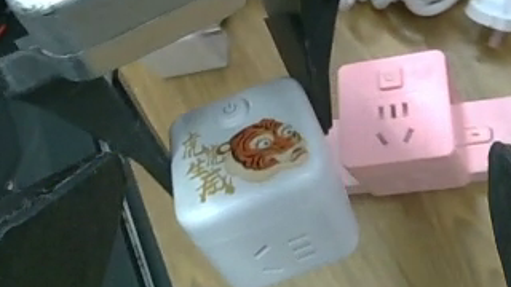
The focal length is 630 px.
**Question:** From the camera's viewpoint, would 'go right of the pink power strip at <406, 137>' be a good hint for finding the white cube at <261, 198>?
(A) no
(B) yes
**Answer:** (A) no

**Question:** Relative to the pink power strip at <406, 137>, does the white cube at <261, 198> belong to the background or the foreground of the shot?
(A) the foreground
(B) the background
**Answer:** (A) the foreground

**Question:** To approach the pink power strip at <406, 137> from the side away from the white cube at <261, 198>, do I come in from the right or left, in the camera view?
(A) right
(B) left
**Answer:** (A) right

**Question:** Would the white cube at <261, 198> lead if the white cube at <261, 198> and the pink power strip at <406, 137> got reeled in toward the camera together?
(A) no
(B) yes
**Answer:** (B) yes

